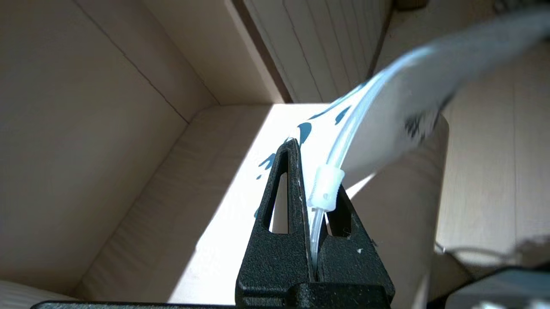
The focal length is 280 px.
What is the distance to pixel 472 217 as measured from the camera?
36.62 inches

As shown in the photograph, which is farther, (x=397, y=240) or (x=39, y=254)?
(x=39, y=254)

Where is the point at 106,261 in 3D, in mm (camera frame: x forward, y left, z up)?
(352, 213, -130)

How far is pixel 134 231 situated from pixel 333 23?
3.122 feet

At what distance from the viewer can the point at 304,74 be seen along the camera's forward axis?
86.3 centimetres

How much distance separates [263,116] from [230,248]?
0.182m

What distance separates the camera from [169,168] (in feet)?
1.325

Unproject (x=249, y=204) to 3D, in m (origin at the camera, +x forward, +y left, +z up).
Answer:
(0.305, 0.028, -0.050)

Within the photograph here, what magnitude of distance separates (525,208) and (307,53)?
0.861m

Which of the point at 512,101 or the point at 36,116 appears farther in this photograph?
the point at 512,101

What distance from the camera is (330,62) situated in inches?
40.00

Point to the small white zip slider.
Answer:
(325,189)

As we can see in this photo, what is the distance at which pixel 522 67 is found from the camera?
1216 millimetres

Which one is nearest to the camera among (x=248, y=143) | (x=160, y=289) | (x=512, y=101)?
(x=160, y=289)

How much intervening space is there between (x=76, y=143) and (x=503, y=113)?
1408mm

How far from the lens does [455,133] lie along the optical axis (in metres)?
1.124

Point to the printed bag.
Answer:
(387, 124)

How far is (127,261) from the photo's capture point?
1.090ft

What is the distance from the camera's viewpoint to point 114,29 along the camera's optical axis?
34.3cm
